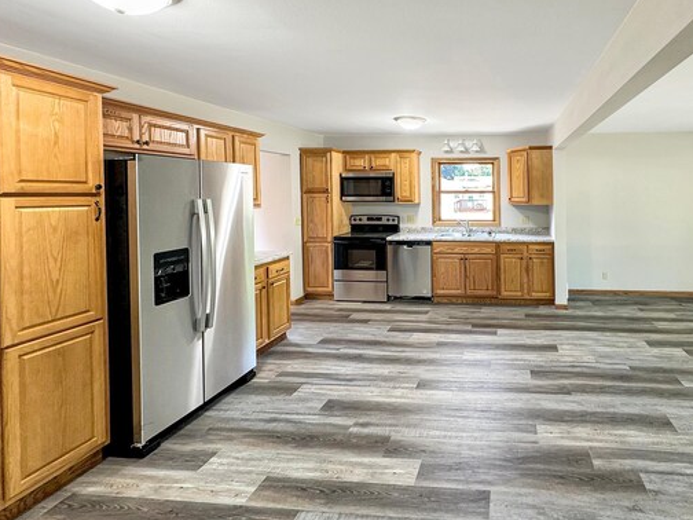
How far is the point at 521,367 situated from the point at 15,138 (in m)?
4.30

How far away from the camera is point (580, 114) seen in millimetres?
5805

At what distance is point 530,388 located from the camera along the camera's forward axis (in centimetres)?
524

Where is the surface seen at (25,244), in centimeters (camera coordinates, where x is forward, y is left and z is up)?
(302, 137, 7)

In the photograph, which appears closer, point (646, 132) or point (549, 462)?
point (549, 462)

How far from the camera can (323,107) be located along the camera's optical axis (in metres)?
7.14

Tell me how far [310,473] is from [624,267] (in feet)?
25.6

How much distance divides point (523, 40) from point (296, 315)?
16.8ft

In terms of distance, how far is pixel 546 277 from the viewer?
9.23 m

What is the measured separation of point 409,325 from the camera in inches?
314

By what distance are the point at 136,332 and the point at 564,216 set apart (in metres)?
6.56

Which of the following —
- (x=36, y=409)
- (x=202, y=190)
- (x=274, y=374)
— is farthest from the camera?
(x=274, y=374)

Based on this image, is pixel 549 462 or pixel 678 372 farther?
pixel 678 372

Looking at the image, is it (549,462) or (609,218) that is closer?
(549,462)

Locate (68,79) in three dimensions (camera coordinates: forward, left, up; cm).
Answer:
(326, 128, 83)

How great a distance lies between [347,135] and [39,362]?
25.5ft

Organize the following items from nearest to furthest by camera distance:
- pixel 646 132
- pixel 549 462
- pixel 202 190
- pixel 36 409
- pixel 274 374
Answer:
pixel 36 409
pixel 549 462
pixel 202 190
pixel 274 374
pixel 646 132

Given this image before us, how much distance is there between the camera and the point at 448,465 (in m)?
3.72

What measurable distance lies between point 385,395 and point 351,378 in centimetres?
55

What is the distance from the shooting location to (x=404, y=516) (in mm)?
3118

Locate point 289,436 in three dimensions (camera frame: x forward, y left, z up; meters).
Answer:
(4.20, 0.34, -1.04)

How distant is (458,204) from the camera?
10.5 m

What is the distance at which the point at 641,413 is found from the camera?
4612mm
